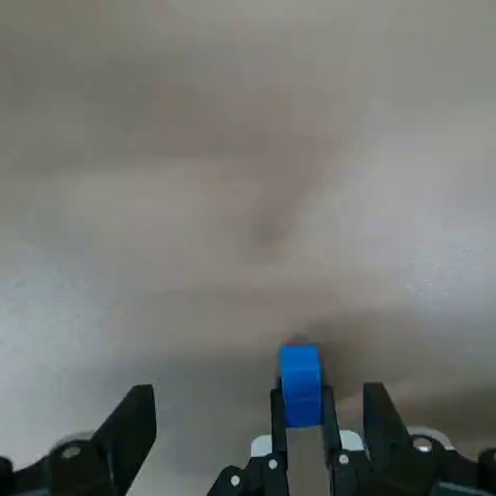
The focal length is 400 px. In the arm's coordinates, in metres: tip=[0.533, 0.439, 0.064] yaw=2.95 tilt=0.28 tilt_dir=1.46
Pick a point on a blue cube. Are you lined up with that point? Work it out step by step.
Blue cube: at (302, 373)
Going straight down, the gripper lands at: (265, 312)
Error right in the image ≈ 0.018 m
Error up in the image ≈ -0.016 m
Image right, in the arm's axes = (cos(yaw), sin(yaw)) = (cos(2.95), sin(2.95)) = (-0.982, 0.190)
Image up, in the arm's axes = (-sin(yaw), cos(yaw)) = (-0.190, -0.982)
Move = error right × image right + error up × image up = 0.018 × (-0.982, 0.190) + (-0.016) × (-0.190, -0.982) = (-0.015, 0.019) m
New position = tip + move = (0.533, 0.439) + (-0.015, 0.019) = (0.518, 0.458) m
Distance to move = √((-0.015)² + 0.019²) = 0.024 m
Lined up (within 0.02 m)? 0.024 ≥ 0.02, so no
